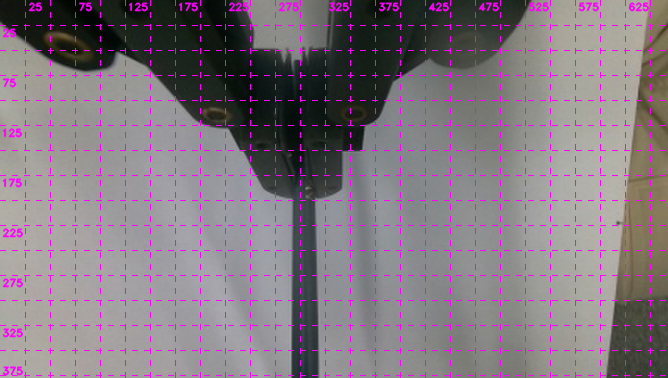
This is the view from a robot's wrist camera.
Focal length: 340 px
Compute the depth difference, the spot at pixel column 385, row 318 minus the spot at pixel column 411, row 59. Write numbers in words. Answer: Five inches
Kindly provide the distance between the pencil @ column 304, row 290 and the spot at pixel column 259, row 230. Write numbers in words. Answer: Four inches
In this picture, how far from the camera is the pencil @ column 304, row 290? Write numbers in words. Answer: Three inches
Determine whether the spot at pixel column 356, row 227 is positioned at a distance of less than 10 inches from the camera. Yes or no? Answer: Yes
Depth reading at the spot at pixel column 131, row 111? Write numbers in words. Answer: Six inches
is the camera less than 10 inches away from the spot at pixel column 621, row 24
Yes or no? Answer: Yes
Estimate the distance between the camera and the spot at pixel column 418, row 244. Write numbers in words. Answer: Seven inches
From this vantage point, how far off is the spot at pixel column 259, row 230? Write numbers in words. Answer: Seven inches
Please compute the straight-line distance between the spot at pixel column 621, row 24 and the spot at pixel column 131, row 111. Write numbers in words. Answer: Eight inches
